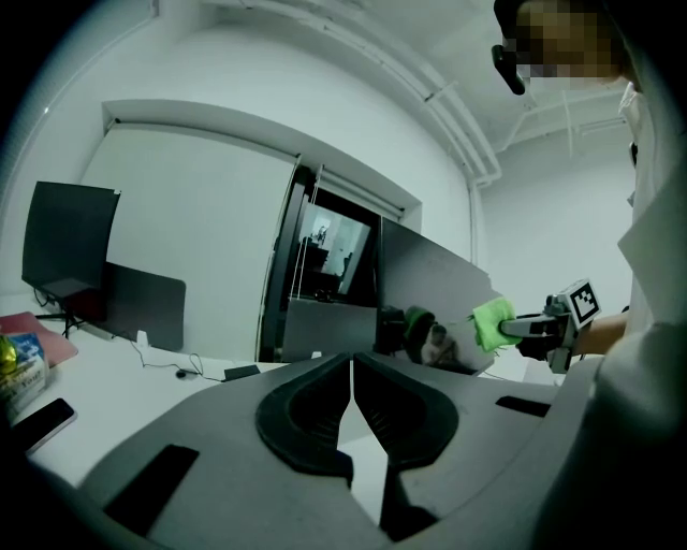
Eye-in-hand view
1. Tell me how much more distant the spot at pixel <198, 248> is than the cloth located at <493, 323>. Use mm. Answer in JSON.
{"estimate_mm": 307}
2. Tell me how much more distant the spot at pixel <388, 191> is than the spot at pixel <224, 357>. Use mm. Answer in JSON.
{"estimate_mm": 432}
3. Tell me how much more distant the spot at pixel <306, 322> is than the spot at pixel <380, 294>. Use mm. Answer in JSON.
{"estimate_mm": 323}
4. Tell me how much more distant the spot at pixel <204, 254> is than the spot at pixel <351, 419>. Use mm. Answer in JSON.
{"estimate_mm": 226}
